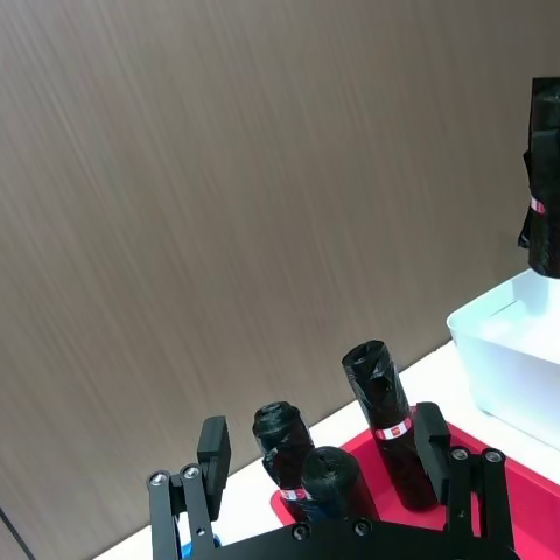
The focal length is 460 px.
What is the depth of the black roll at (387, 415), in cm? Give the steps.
Actual size ≈ 16.2 cm
Endpoints: (360, 345), (425, 508)
Size in the image = √((425 - 360)² + (508 - 345)²) = 175 px
Depth = focal length · actual size / size in the image = 460 · 16.2 / 175 = 42.6 cm
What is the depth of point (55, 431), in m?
0.477
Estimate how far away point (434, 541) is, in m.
0.124
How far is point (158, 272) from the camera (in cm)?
50.4
